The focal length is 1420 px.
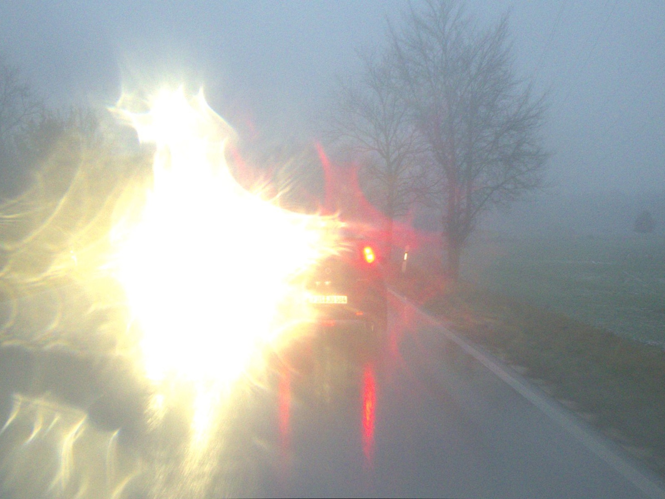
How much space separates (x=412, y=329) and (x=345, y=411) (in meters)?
1.39

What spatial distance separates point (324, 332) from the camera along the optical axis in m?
18.7

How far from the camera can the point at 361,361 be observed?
61.5 ft

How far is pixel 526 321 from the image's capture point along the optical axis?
20387mm

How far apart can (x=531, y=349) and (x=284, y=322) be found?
11.2 feet

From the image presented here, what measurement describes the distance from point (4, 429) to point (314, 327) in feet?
27.2

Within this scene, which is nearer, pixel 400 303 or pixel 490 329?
pixel 400 303

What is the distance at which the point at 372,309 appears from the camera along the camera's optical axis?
18739 millimetres

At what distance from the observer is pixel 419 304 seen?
1870 cm

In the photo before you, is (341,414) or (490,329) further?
(490,329)

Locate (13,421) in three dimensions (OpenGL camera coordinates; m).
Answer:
(-2.39, -1.28, -10.70)

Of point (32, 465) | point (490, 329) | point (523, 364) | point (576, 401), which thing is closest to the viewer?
point (32, 465)

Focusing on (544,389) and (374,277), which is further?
(374,277)

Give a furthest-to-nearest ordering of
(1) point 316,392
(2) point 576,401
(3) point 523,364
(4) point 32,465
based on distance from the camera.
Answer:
(1) point 316,392 > (3) point 523,364 > (2) point 576,401 > (4) point 32,465

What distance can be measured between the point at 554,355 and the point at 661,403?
3884 millimetres

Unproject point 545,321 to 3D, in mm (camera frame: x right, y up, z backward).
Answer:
(3026, -1011, -20207)

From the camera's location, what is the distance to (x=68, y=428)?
10905mm

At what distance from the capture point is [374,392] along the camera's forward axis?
1876 cm

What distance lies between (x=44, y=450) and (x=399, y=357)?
9622 mm

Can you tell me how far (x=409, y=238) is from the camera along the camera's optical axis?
40823 millimetres

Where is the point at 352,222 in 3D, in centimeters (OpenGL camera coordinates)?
(26, 36, -1881)

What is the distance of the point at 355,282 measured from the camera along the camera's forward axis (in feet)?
61.3

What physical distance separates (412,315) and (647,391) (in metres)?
6.22
